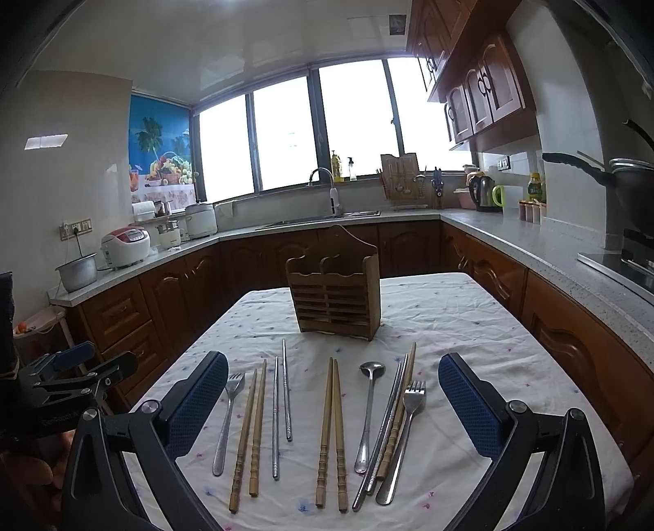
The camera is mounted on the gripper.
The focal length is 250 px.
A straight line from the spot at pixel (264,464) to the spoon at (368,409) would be 12.5 centimeters long.
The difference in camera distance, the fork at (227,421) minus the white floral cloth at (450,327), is -12.8 centimeters.
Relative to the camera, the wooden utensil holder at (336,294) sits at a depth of 37.7 centimeters.
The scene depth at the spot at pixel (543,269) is 31.9 centimeters.
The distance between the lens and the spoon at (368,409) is 24.5 centimeters.
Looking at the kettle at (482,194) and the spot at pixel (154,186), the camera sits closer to the kettle at (482,194).
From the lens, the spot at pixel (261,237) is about 141.2 centimeters away.
